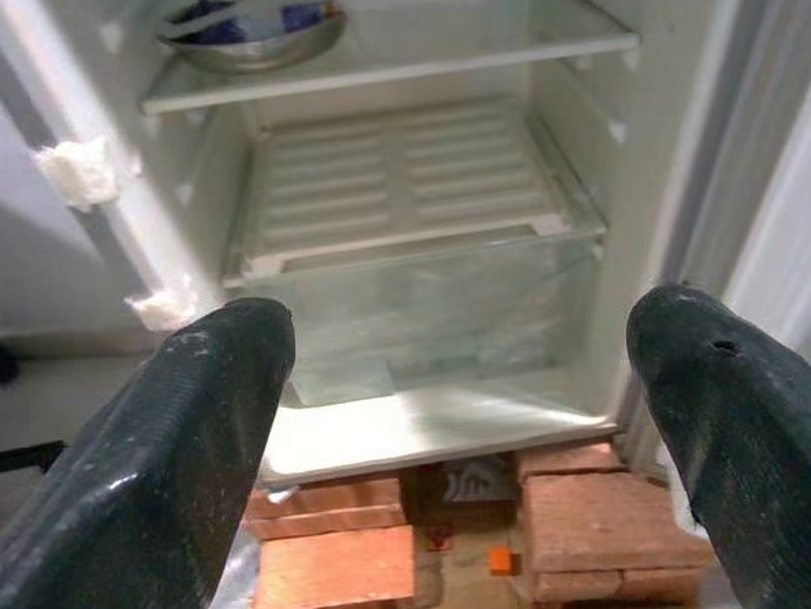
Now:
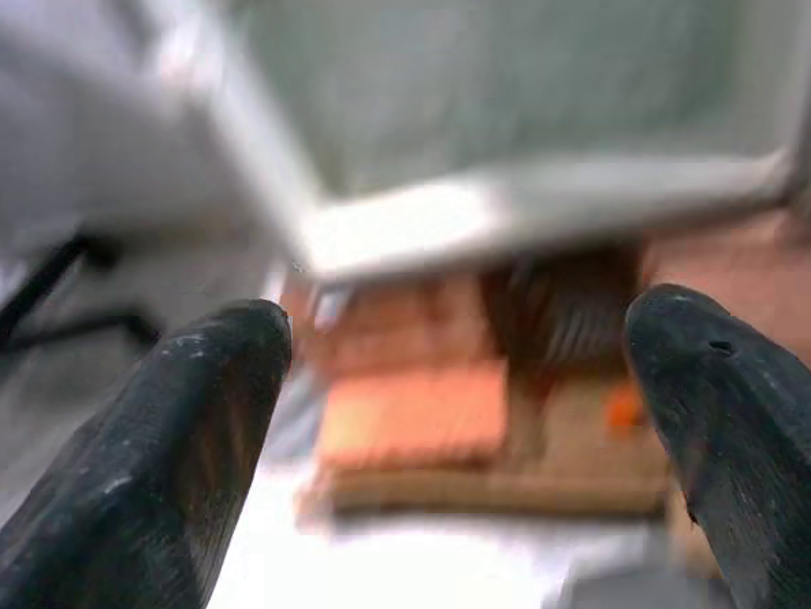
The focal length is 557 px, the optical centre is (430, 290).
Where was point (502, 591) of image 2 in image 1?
out of view
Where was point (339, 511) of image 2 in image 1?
out of view
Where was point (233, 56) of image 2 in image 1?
hidden
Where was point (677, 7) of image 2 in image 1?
[545, 313]
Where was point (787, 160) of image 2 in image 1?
[612, 415]
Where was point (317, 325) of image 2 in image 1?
[269, 508]
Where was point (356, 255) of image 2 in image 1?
[310, 465]
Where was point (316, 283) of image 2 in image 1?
[276, 485]
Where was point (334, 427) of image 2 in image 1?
[273, 584]
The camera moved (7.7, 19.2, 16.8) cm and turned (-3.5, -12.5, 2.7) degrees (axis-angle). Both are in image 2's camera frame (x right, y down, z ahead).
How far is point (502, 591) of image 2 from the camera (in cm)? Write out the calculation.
Same point in image 1: out of view, so can't triangulate
Depth by eye ≈ 49.8 cm
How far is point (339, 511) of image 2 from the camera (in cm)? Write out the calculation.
Same point in image 1: out of view, so can't triangulate
Depth by eye ≈ 58.9 cm
